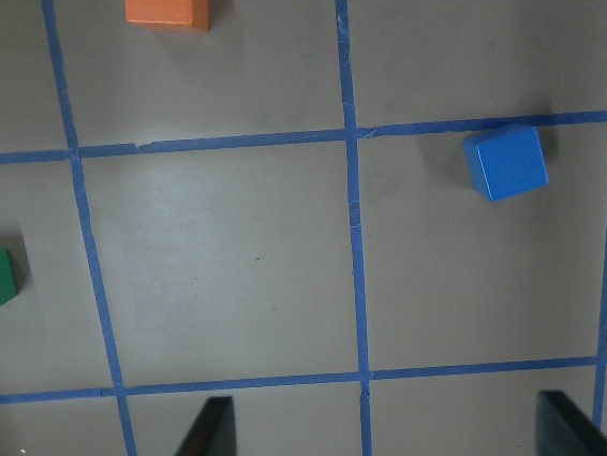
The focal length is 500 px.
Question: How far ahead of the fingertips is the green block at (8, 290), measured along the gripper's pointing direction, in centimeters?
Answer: Approximately 29.5 centimeters.

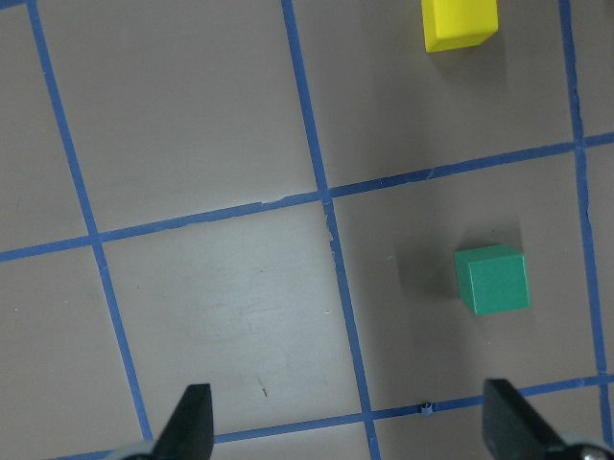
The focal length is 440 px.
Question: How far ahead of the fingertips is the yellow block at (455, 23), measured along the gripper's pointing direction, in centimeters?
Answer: Approximately 22.1 centimeters.

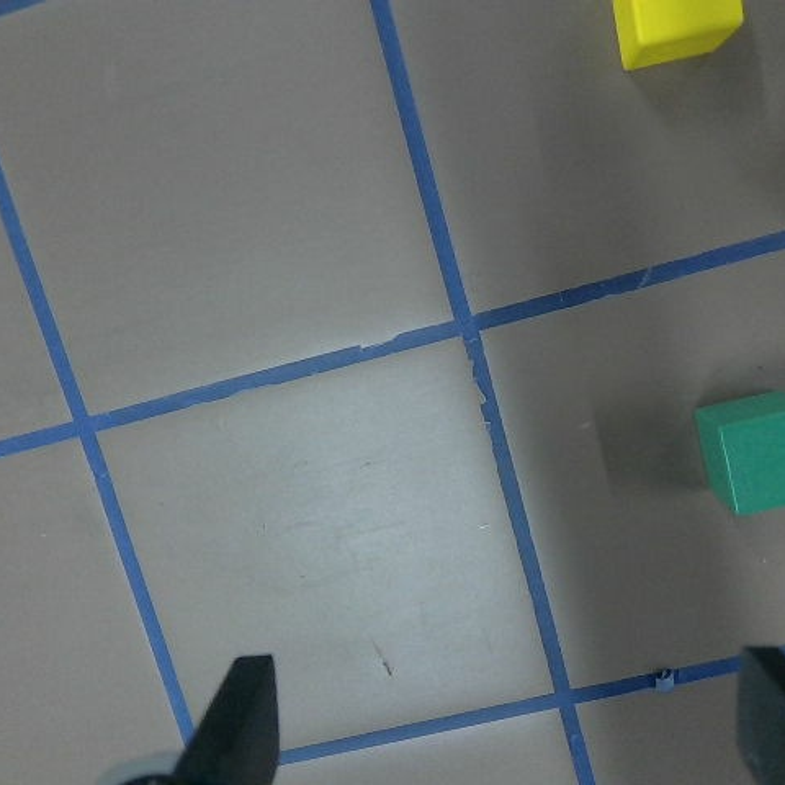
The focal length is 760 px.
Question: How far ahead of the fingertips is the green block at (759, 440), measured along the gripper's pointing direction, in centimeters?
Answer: Approximately 22.9 centimeters.

